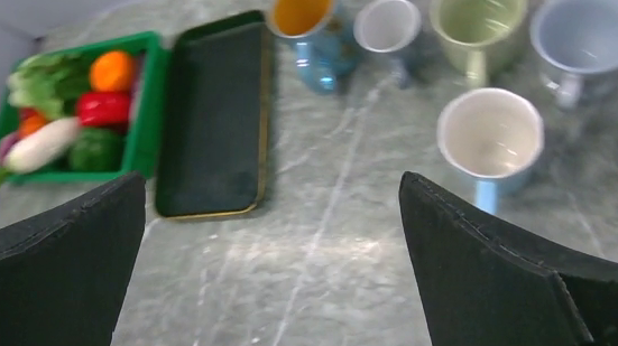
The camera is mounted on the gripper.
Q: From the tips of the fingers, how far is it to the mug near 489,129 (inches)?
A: 12.9
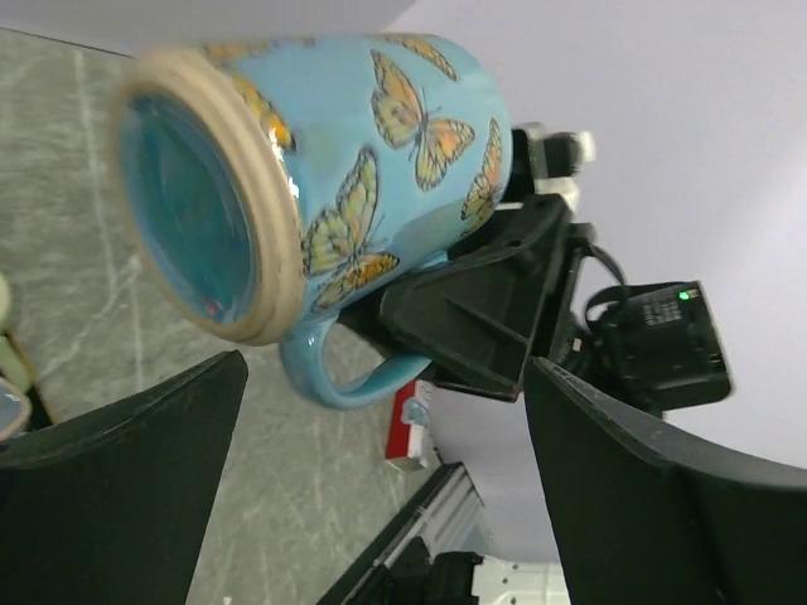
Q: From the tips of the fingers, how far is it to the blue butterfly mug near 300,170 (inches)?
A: 2.5
